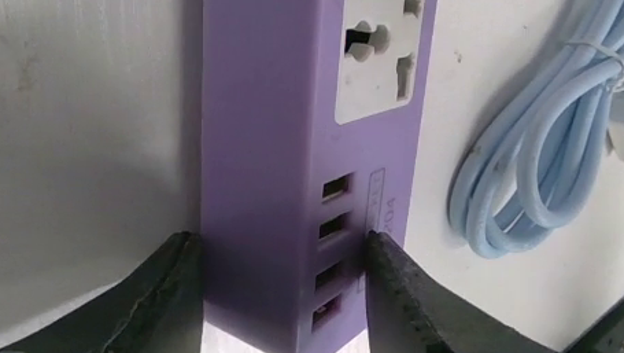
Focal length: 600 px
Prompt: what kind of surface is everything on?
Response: a plain, pale flat surface

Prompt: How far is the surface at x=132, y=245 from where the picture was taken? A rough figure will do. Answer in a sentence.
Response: It's roughly 146 millimetres from the lens.

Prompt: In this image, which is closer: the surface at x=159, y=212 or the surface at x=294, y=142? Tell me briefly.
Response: Closer: the surface at x=294, y=142

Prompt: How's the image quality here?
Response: It's a bit soft and low-res, but the main shapes are easy to make out.

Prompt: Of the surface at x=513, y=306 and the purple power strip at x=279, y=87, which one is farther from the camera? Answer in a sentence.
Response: My answer is the surface at x=513, y=306.

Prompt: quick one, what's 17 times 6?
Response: It's 102

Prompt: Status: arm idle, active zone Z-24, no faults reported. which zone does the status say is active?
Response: The active zone is Z-24.

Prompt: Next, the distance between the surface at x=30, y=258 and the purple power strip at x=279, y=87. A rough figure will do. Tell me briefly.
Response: Estimated: 66 millimetres.

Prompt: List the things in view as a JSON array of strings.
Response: ["purple power strip", "coiled light blue cable", "two dark gripper fingers", "pale surface"]

